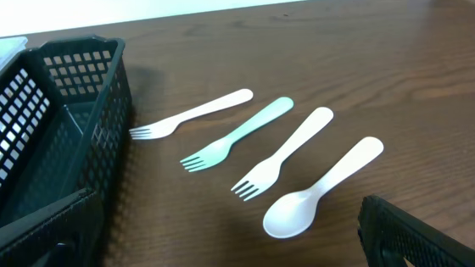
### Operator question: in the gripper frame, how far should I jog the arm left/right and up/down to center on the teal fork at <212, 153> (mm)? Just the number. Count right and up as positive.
(-18, -91)

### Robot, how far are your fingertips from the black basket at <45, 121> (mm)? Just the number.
333

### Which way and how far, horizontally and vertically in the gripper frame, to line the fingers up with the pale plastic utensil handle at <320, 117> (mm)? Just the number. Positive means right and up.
(107, -68)

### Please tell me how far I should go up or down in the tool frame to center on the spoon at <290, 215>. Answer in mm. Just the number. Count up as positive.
-108

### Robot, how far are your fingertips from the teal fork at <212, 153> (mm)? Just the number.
202

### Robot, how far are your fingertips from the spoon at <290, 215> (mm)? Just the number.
161

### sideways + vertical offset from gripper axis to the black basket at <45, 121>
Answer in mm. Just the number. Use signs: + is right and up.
(-228, -79)

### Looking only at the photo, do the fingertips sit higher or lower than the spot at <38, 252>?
higher

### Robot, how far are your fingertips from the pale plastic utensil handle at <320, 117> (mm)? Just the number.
255

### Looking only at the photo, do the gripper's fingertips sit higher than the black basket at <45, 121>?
no

